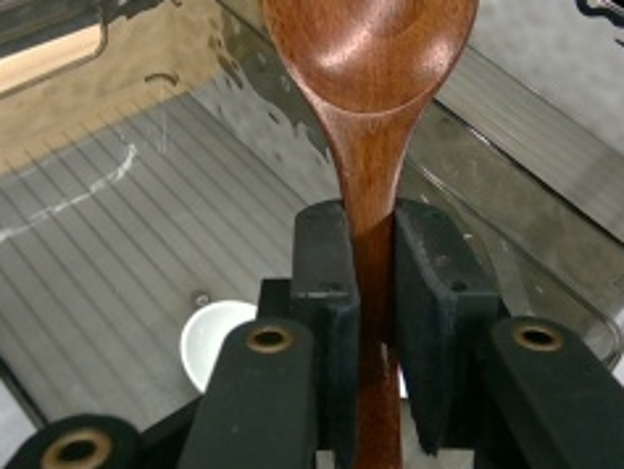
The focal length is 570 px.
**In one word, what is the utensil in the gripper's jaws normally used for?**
Stirring

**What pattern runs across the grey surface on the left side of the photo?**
It has a pattern of parallel diagonal lines.

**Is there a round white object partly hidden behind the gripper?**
Yes, a round white object is partly hidden behind the gripper.

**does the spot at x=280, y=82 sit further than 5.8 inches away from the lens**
Yes

